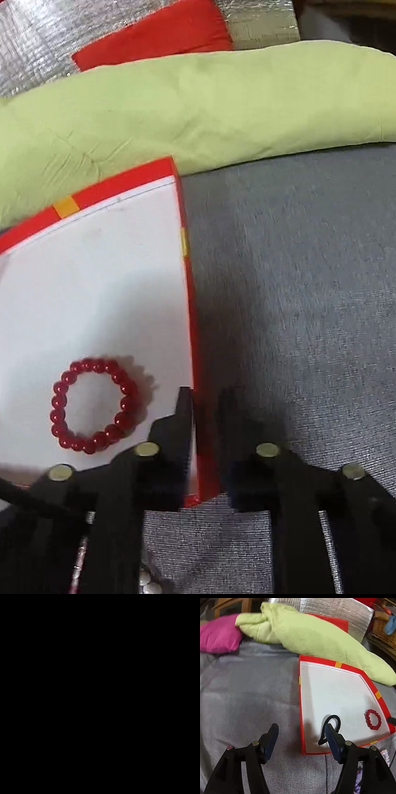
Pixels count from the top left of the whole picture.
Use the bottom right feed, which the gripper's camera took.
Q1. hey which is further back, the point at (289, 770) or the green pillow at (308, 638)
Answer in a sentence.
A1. Depth comparison of the point at (289, 770) and the green pillow at (308, 638): the farther is the green pillow at (308, 638).

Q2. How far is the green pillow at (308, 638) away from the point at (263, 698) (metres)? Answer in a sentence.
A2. In the real scene, the green pillow at (308, 638) and the point at (263, 698) are separated by 0.239 meters, point to point.

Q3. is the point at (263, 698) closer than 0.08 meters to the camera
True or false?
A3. false

